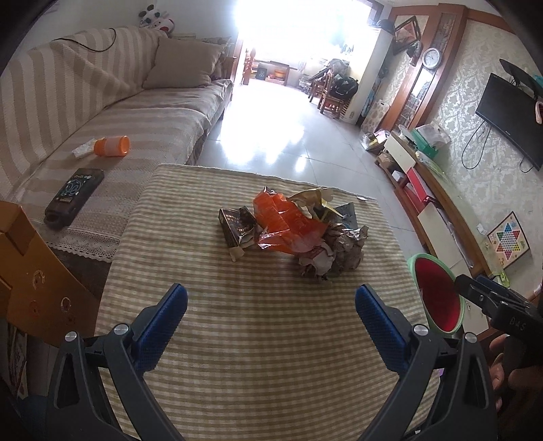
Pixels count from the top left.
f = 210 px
the orange plastic wrapper width, estimated: 3.8 in
